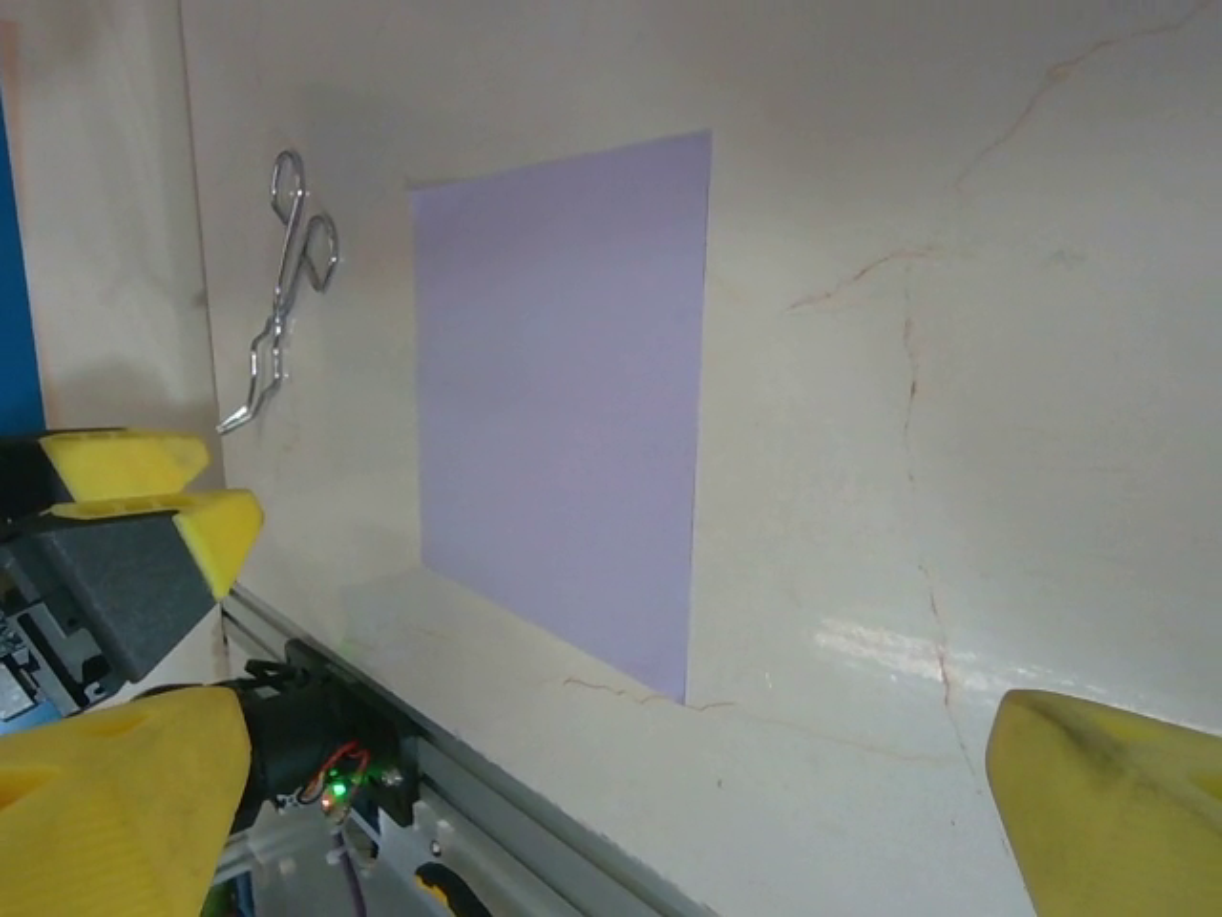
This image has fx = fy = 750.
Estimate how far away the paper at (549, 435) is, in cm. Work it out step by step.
Actual size ~ 19.4 cm
Endpoints: (541, 625), (562, 161)
Apparent size = sqrt((562 - 541)**2 + (625 - 161)**2) = 464 px
Depth = focal length * actual size / apparent size = 750 * 19.4 / 464 = 31.4 cm
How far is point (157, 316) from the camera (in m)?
0.695
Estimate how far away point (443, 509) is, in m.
0.390
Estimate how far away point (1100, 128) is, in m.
0.157
